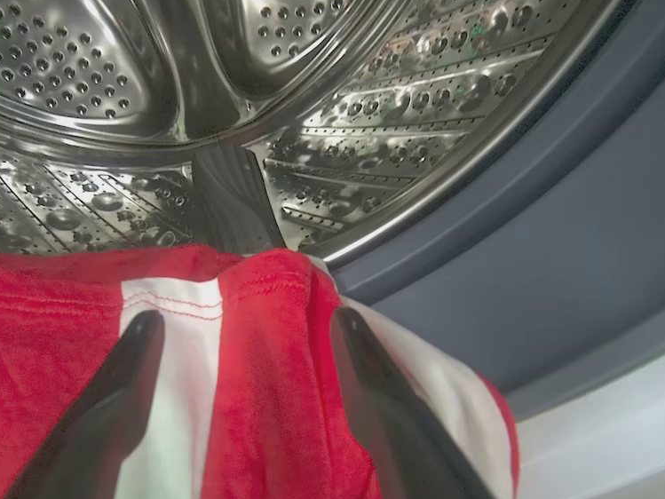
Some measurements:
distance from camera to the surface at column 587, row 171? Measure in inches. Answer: 5.0 inches.
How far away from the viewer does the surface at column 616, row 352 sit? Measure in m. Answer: 0.122 meters.
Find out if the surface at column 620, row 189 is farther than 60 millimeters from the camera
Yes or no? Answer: Yes.
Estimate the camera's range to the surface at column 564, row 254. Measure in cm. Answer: 13.1 centimeters.
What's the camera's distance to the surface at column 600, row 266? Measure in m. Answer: 0.123 meters.
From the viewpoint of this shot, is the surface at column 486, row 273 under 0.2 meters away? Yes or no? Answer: Yes.
